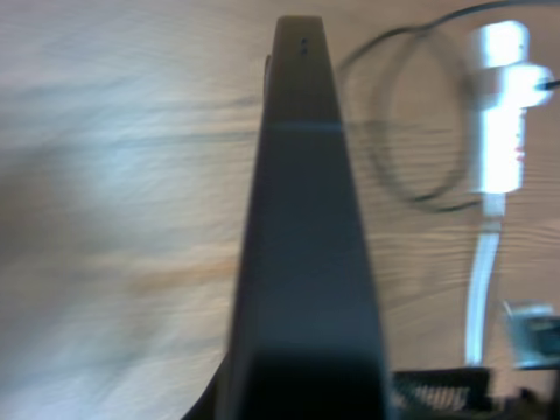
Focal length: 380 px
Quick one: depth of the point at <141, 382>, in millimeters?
roughly 272 millimeters

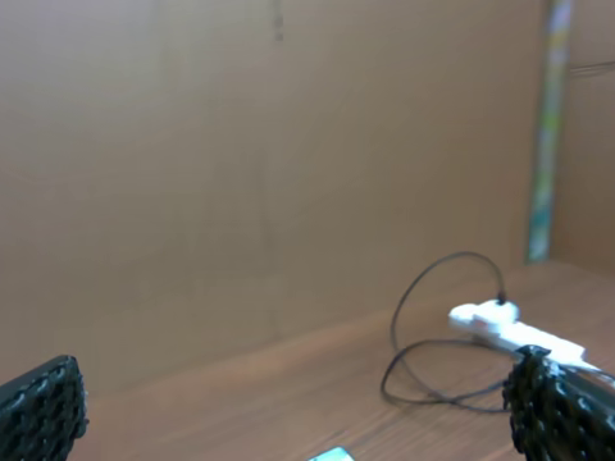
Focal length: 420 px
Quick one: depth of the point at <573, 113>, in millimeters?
roughly 970 millimeters

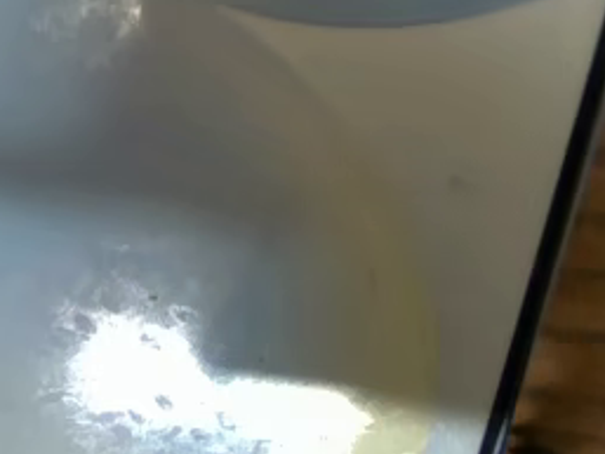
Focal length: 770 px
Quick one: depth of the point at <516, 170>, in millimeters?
roughly 83 millimeters

